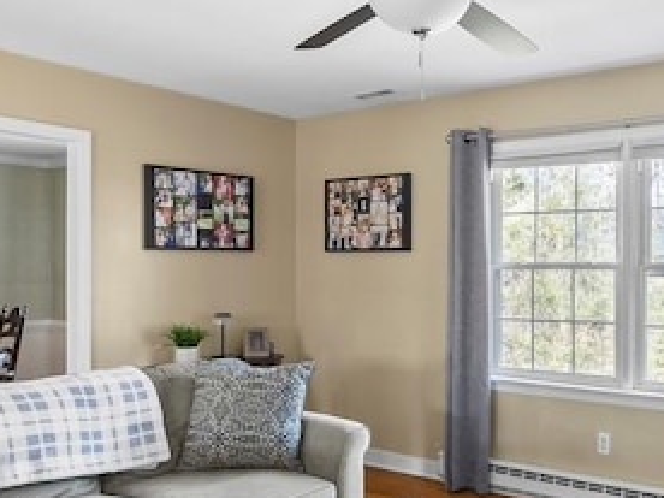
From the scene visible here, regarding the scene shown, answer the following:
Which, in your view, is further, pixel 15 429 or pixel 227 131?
pixel 227 131

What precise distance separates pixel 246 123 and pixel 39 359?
3831 mm

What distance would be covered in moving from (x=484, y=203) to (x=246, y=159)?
5.70 feet

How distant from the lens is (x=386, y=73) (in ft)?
13.3

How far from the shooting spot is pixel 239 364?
3.43 metres

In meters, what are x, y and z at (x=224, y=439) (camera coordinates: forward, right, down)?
(3.13, -0.41, 0.79)

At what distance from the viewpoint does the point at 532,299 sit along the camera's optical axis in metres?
4.09

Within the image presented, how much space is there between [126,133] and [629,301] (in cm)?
297

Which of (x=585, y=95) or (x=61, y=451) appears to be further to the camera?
(x=585, y=95)

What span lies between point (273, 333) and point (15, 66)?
2.18 meters

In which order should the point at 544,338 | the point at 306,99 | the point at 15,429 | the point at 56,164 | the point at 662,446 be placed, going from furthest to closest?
1. the point at 56,164
2. the point at 306,99
3. the point at 544,338
4. the point at 662,446
5. the point at 15,429

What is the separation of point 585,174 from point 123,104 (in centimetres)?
263

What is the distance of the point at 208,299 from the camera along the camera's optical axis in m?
4.86

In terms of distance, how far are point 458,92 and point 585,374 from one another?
1843 mm

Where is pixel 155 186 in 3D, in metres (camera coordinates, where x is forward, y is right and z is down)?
(4.60, -0.98, -0.36)

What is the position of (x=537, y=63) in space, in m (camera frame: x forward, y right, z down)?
(3.68, 1.08, -0.97)

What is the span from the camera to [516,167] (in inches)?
164

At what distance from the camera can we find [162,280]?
4.64m

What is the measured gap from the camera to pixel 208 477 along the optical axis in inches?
119

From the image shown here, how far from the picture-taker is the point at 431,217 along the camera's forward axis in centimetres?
451

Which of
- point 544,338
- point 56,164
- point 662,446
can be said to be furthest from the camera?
point 56,164

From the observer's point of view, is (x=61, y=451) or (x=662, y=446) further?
(x=662, y=446)

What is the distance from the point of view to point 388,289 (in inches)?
187
